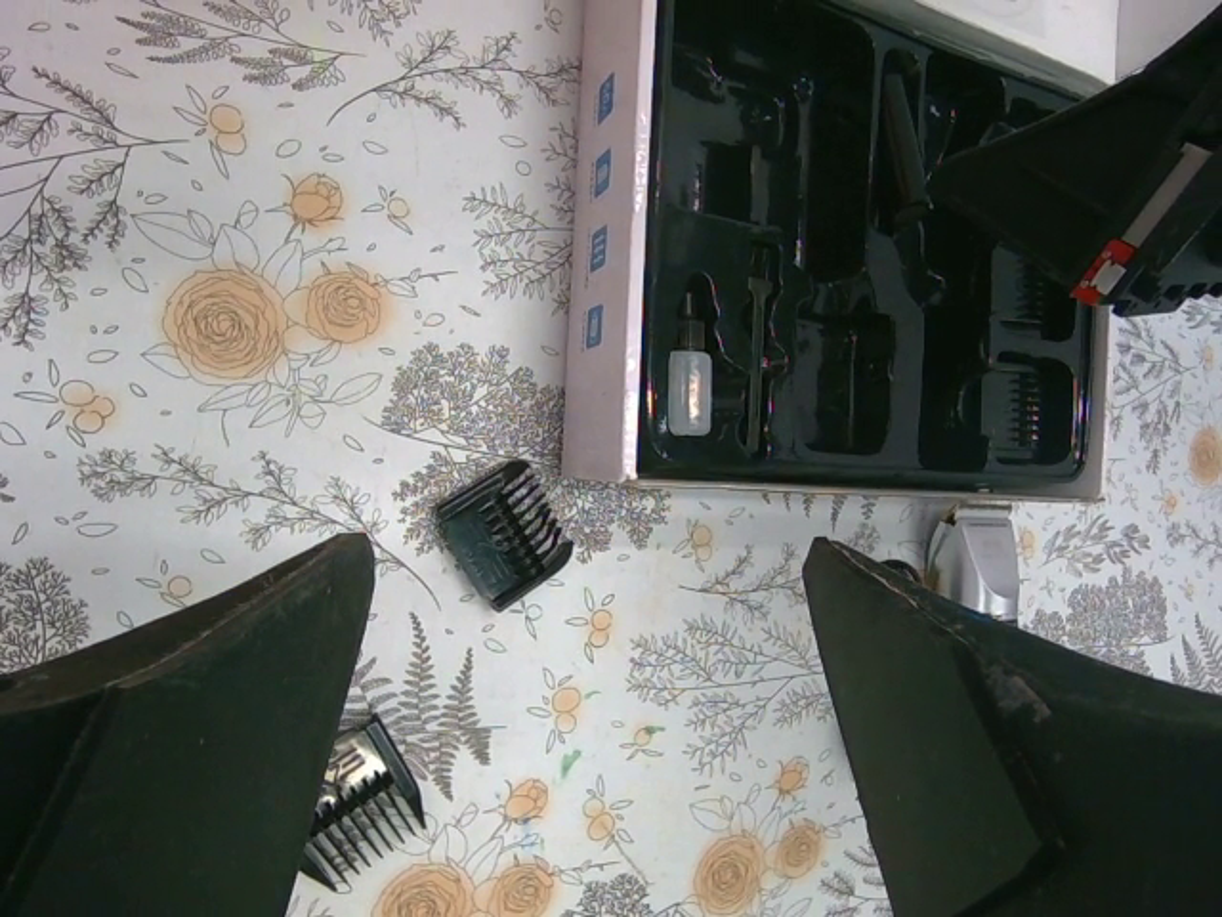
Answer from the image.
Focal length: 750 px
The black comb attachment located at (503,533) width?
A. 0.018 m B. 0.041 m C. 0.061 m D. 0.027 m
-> B
